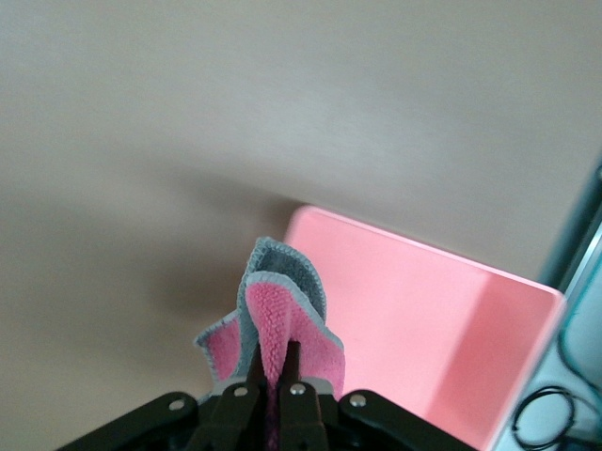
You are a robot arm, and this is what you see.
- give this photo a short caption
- gripper holding a cloth by a bin
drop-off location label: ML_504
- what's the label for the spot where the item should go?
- ML_504
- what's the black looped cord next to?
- the pink bin
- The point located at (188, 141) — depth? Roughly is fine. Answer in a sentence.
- The distance from the camera to the point located at (188, 141) comes out to 38 centimeters.
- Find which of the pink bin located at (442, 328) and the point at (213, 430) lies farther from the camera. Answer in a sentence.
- In this photo, of the pink bin located at (442, 328) and the point at (213, 430), the more distant one is the pink bin located at (442, 328).
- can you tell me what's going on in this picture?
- a black gripper is holding a pink and grey-blue cloth beside a pink bin, with a plain greyish surface around it and a dark looped cord off to the right.
